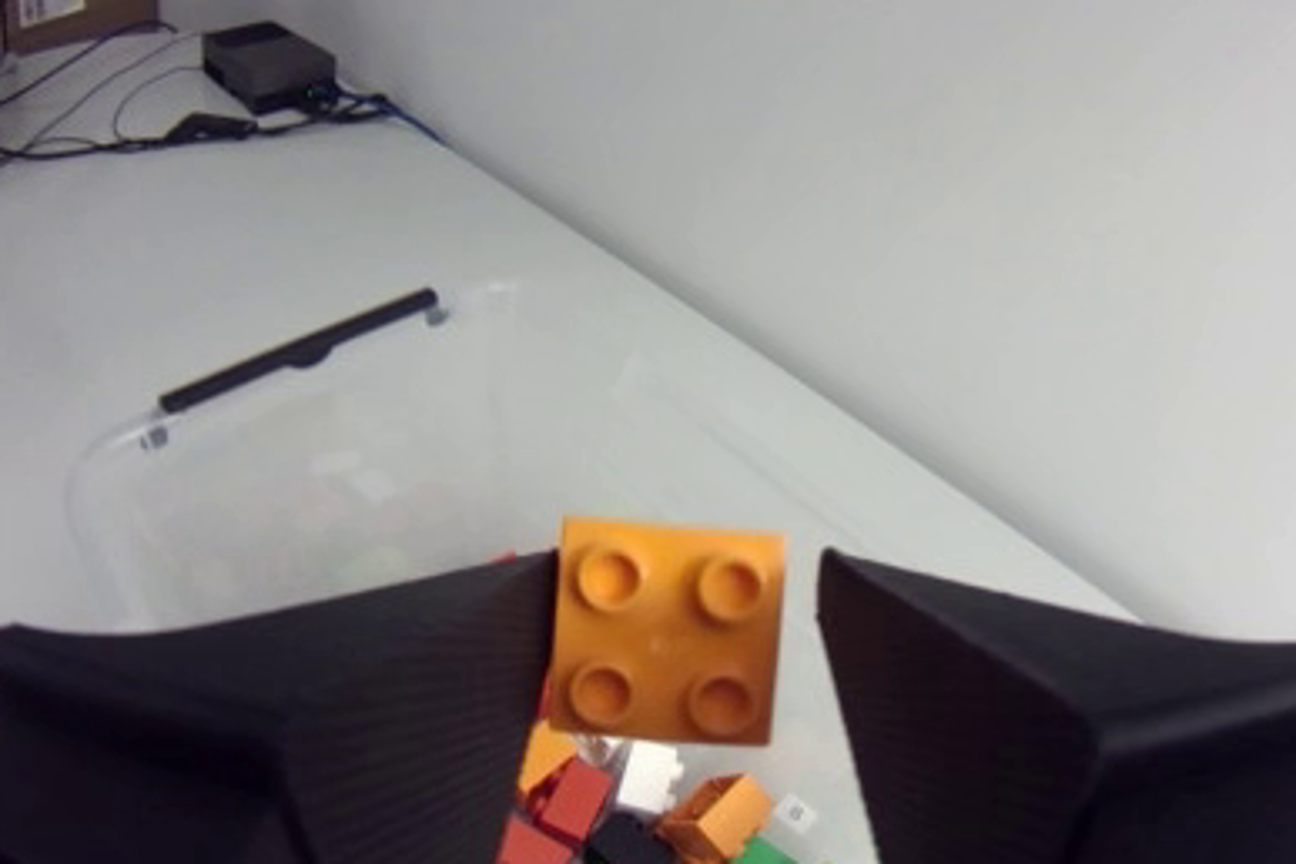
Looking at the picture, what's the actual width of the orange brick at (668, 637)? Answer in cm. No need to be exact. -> 3 cm
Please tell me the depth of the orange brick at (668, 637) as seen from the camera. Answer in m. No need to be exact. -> 0.11 m
